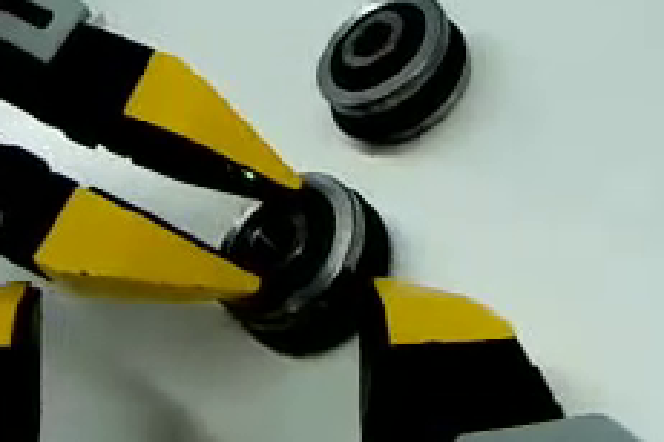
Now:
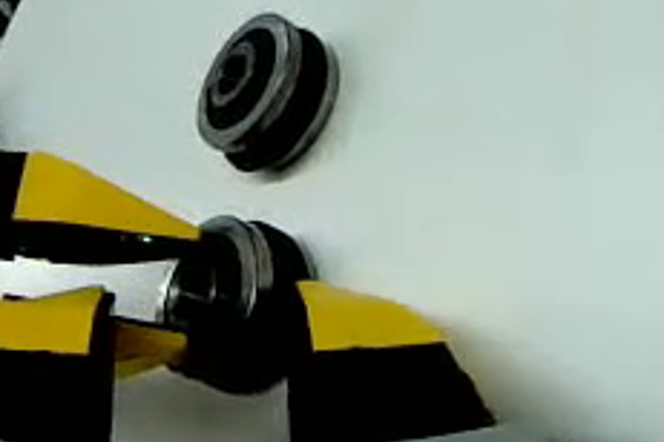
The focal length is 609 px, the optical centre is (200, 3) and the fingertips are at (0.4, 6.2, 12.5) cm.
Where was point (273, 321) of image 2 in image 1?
[345, 296]
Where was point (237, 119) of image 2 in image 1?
[365, 85]
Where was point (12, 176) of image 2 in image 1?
[133, 69]
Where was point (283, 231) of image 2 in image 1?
[374, 208]
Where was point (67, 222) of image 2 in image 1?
[177, 133]
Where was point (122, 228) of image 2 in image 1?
[229, 156]
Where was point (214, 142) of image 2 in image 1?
[330, 97]
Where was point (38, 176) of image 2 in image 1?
[161, 77]
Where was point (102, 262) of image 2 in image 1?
[188, 180]
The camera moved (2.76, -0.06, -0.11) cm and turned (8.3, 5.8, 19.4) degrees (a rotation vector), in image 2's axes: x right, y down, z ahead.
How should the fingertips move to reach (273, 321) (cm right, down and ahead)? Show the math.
In image 1: (345, 296)
Lens distortion: too large to triangulate
Estimated depth ~ 11.6 cm
Right of the camera ~ 1.5 cm
Down from the camera ~ 6.7 cm
Offset = (right, down, depth) - fingertips = (1.5, 6.7, 11.6) - (0.4, 6.2, 12.5) = (1.1, 0.5, -0.9) cm
Between the fingers? yes
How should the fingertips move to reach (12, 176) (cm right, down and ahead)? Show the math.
In image 1: (133, 69)
Lens distortion: too large to triangulate
Estimated depth ~ 14.3 cm
Right of the camera ~ -4.7 cm
Down from the camera ~ 4.3 cm
Offset = (right, down, depth) - fingertips = (-4.7, 4.3, 14.3) - (0.4, 6.2, 12.5) = (-5.1, -1.9, 1.8) cm
Between the fingers? no
